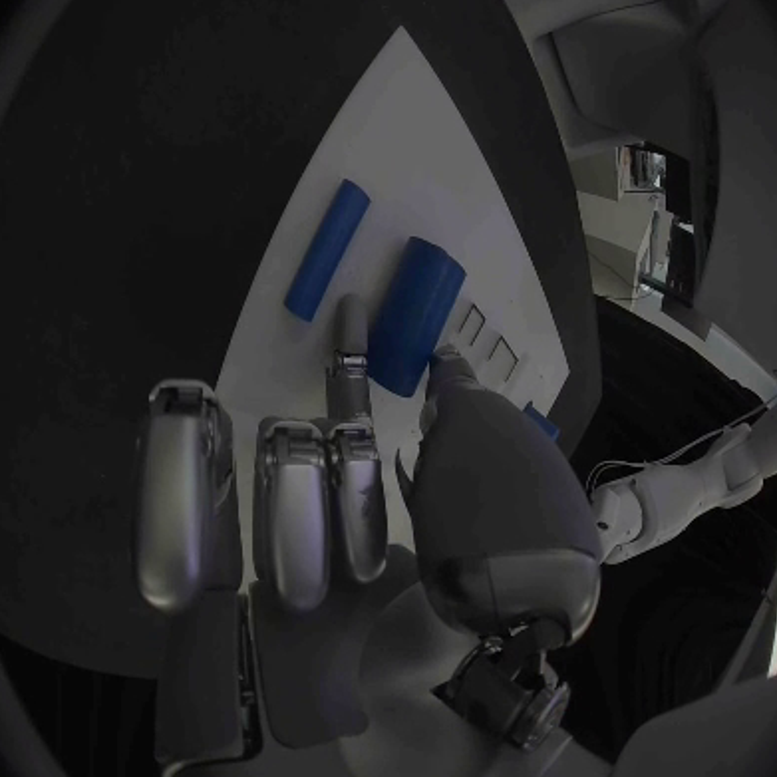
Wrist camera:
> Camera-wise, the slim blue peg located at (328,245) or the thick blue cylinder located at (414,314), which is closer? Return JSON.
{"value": "slim blue peg"}
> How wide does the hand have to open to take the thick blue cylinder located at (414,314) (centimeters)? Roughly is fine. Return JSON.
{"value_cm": 3}
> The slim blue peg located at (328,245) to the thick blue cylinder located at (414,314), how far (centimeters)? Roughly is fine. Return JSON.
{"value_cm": 5}
